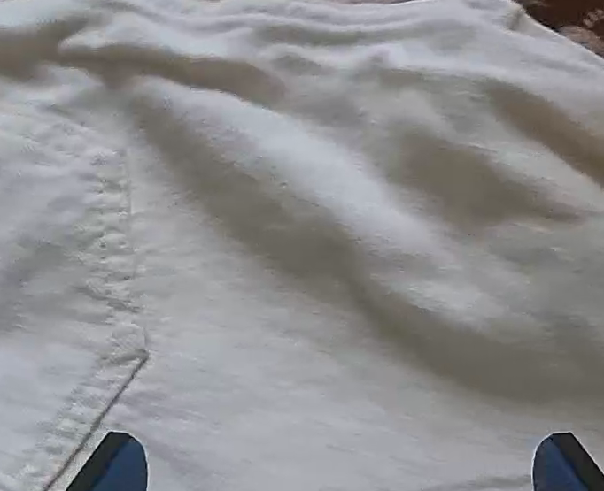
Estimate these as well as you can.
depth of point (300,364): 173 mm.
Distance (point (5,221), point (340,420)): 142 mm.
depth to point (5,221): 184 mm.
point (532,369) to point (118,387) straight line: 139 mm.
